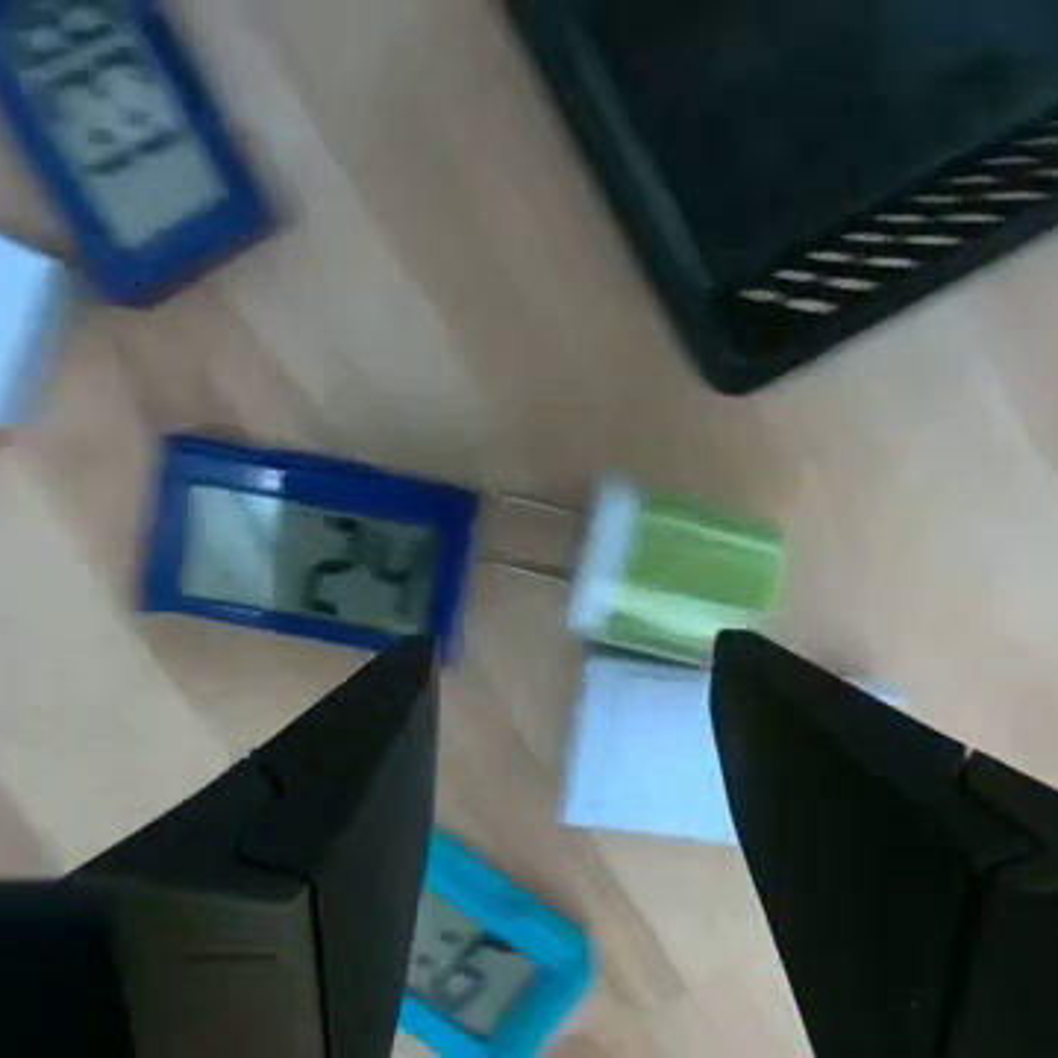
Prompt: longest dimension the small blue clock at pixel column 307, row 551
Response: approx. 6.3 cm

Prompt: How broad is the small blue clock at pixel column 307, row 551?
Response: approx. 3.5 cm

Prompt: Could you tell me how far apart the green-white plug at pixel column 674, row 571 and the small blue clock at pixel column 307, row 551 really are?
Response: approx. 7.1 cm

